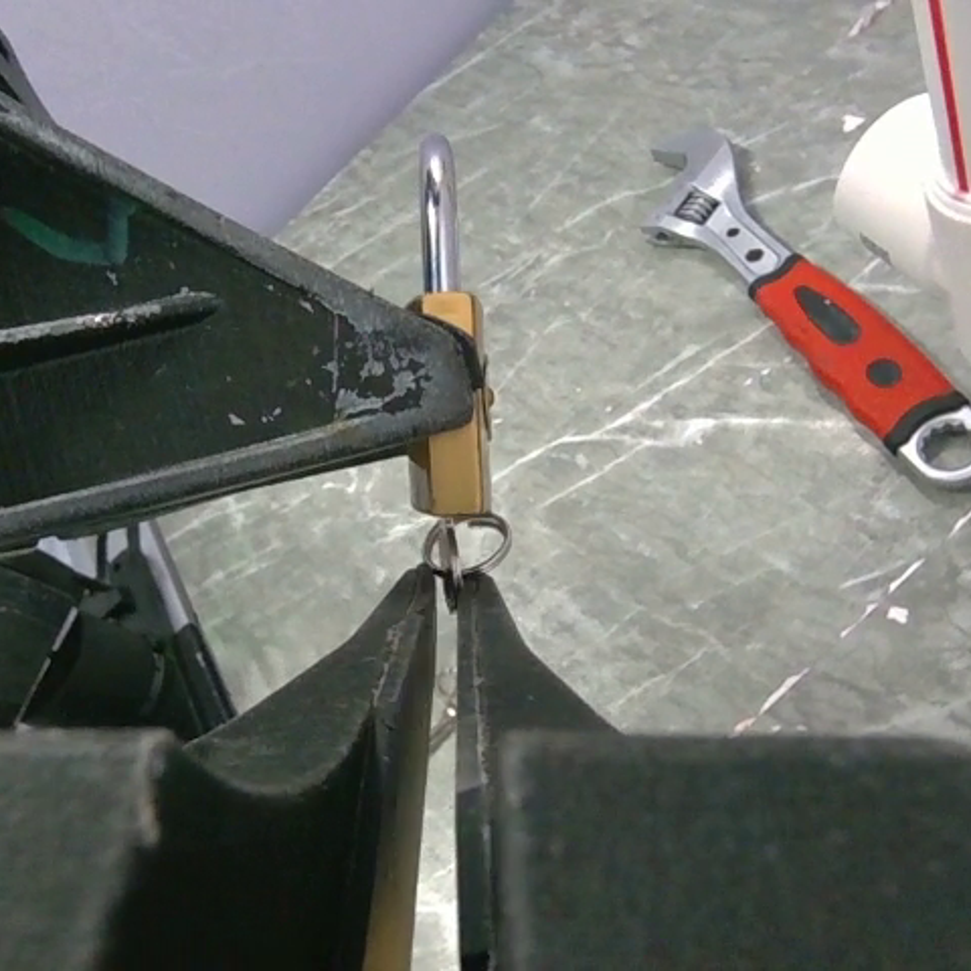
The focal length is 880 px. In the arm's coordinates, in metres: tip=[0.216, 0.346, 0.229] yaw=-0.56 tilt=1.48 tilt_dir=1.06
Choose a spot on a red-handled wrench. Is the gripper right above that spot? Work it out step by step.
Red-handled wrench: pixel (842, 344)
Spot straight below the gripper: (447, 591)
Gap right in the picture ≈ 0.068 m
Gap up in the picture ≈ 0.183 m
Picture right, in the arm's axes = (cos(yaw), sin(yaw)) = (cos(-0.56), sin(-0.56)) = (0.847, -0.531)
Picture up, in the arm's axes = (-sin(yaw), cos(yaw)) = (0.531, 0.847)
Move = gap right × picture right + gap up × picture up = 0.068 × (0.847, -0.531) + 0.183 × (0.531, 0.847) = (0.155, 0.119) m
New position = tip + move = (0.216, 0.346) + (0.155, 0.119) = (0.371, 0.465) m
Length of the move = √(0.155² + 0.119²) = 0.195 m
Lined up (within 0.02 m)? 0.195 ≥ 0.02, so no
